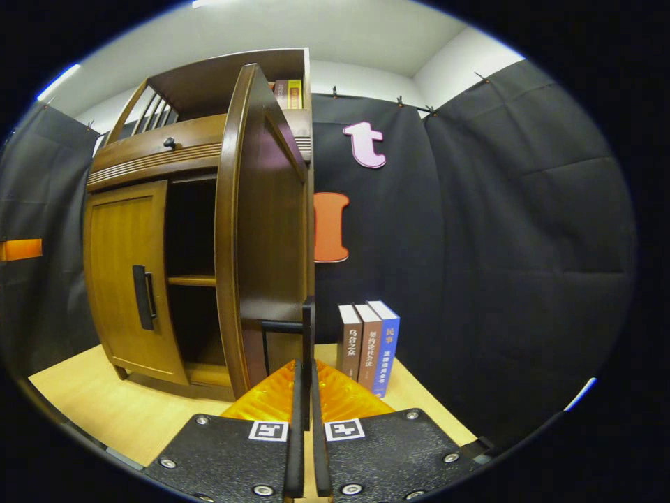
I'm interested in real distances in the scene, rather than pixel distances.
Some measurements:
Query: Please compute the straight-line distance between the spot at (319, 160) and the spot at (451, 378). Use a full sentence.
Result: The estimated distance from the spot at (451, 378) to the spot at (319, 160) is 51.3 in.
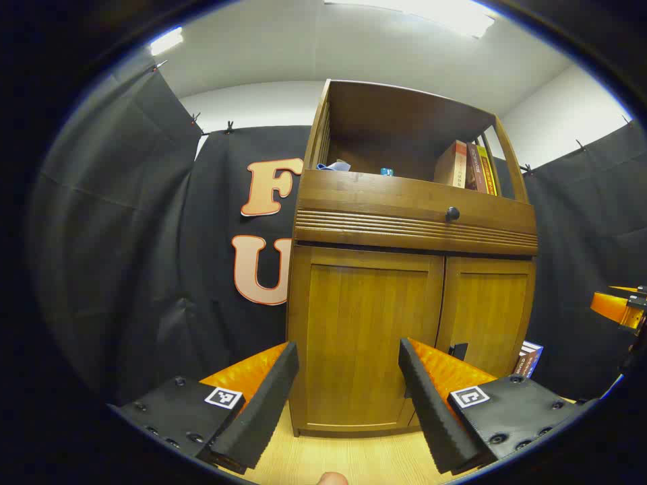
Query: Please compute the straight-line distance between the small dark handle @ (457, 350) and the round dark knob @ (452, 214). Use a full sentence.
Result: The estimated distance from the round dark knob @ (452, 214) to the small dark handle @ (457, 350) is 11.7 in.
